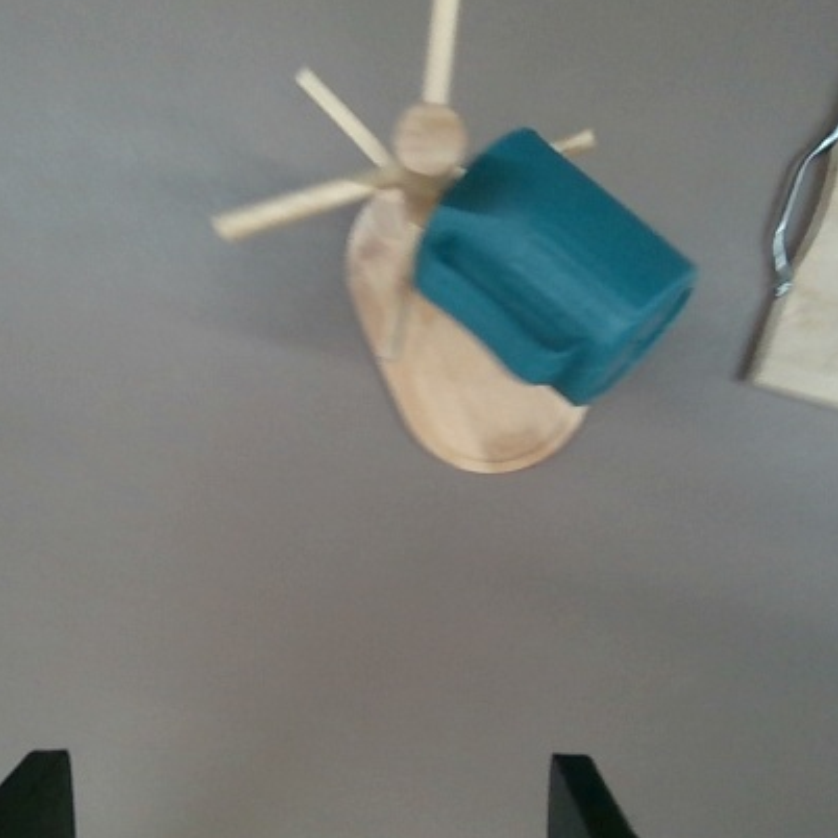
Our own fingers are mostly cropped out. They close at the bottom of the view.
relative position of the cup near (553, 259) wrt fingertips in gripper coords
(A) left: 3.4 in; down: 5.6 in; forward: 6.7 in
(B) right: 3.4 in; down: 5.6 in; forward: 6.7 in
(C) right: 3.4 in; up: 5.6 in; forward: 6.7 in
(D) left: 3.4 in; up: 5.6 in; forward: 6.7 in
C
Tell me whether the rack near (470, 405) is above or below the gripper axis in the wrist view, and how far.
(A) down: 3.6 in
(B) up: 3.6 in
B
does the gripper need to shift right to line up with the rack near (470, 405)
(A) Yes
(B) No
A
